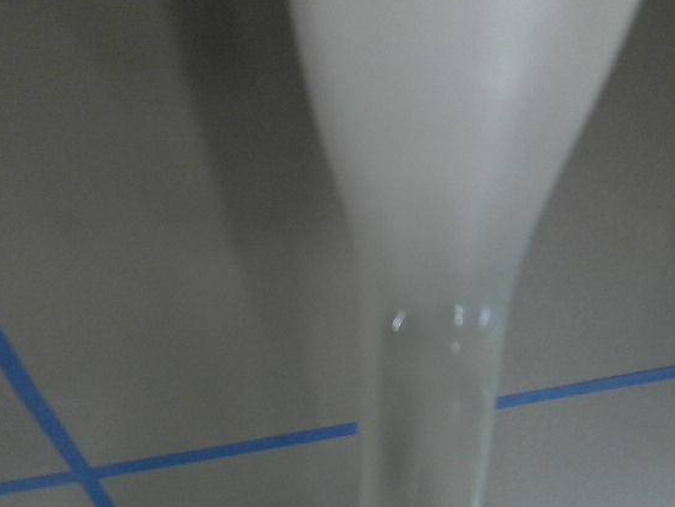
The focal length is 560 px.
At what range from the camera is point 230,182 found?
210mm

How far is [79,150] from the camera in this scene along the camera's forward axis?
198 mm

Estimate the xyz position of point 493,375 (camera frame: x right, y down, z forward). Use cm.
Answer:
(7.9, 6.2, 28.3)

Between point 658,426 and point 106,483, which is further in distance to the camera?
point 658,426

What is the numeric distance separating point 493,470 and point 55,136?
0.967ft

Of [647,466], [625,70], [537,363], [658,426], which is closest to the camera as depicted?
[625,70]

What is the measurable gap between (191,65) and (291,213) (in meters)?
0.065

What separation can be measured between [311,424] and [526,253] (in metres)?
0.142

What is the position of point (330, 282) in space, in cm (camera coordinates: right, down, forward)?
(-0.3, 1.3, 24.3)

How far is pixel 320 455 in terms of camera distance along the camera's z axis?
1.026ft

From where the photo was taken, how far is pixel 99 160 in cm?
20.1

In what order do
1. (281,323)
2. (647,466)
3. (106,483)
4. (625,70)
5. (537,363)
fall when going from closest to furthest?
(625,70) → (281,323) → (537,363) → (106,483) → (647,466)

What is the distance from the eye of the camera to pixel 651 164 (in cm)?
22.4

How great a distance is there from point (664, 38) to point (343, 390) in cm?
20.3

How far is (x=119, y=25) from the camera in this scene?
0.576 ft

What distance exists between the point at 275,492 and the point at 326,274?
0.161 metres

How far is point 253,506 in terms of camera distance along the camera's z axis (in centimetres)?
33.5

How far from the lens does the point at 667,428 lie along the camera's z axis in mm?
334

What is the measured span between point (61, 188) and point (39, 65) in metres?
0.044

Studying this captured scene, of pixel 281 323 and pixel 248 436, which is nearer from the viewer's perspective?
pixel 281 323

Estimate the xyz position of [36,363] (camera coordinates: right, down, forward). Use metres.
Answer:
(-0.133, 0.048, 0.253)

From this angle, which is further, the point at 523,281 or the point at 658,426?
the point at 658,426

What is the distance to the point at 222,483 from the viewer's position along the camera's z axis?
31.9cm
